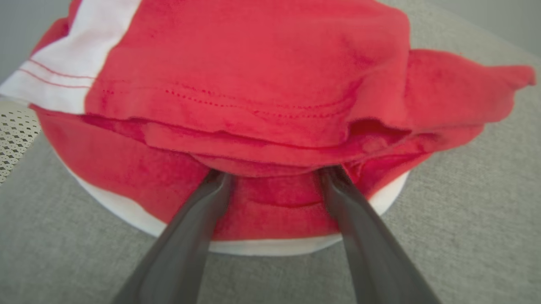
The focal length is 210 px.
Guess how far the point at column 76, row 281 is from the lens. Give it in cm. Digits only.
6.6

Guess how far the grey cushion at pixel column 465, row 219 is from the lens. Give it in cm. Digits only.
8.0

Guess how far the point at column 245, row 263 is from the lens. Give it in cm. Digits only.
7.0

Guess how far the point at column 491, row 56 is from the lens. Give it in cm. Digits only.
11.1

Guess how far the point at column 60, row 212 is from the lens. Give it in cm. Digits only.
7.3

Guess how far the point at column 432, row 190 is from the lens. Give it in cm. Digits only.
8.2

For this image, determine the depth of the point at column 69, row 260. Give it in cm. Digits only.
6.8

